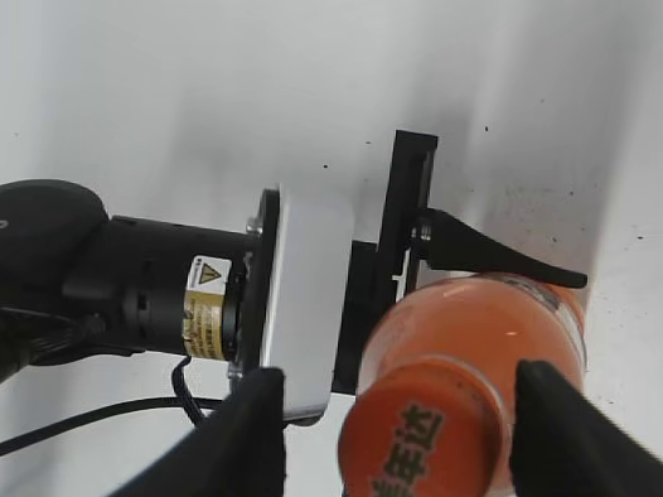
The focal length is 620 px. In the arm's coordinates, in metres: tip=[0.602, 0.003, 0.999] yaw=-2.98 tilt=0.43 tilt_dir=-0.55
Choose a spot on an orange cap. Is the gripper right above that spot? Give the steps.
Orange cap: at (421, 434)
Spot straight below the gripper: (400, 409)
Offset right in the image ≈ 0.007 m
Offset up in the image ≈ 0.000 m
Image right, in the arm's axes = (cos(yaw), sin(yaw)) = (cos(-2.98), sin(-2.98)) = (-0.987, -0.161)
Image up, in the arm's axes = (-sin(yaw), cos(yaw)) = (0.161, -0.987)
Move = offset right × image right + offset up × image up = 0.007 × (-0.987, -0.161) + 0.000 × (0.161, -0.987) = (-0.007, -0.001) m
Target = tip + move = (0.602, 0.003) + (-0.007, -0.001) = (0.595, 0.002) m
Distance to move = √((-0.007)² + (-0.001)²) = 0.007 m
Lined up (within 0.02 m)? 0.007 < 0.02, so yes
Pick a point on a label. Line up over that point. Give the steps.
Label: at (208, 271)
Spot straight below the gripper: (400, 409)
Offset right in the image ≈ -0.109 m
Offset up in the image ≈ 0.011 m
Image right, in the arm's axes = (cos(yaw), sin(yaw)) = (cos(-2.98), sin(-2.98)) = (-0.987, -0.161)
Image up, in the arm's axes = (-sin(yaw), cos(yaw)) = (0.161, -0.987)
Move = offset right × image right + offset up × image up = -0.109 × (-0.987, -0.161) + 0.011 × (0.161, -0.987) = (0.109, 0.007) m
Target = tip + move = (0.602, 0.003) + (0.109, 0.007) = (0.711, 0.010) m
Distance to move = √(0.109² + 0.007²) = 0.109 m
Lined up already (within 0.02 m)? 0.109 ≥ 0.02, so no
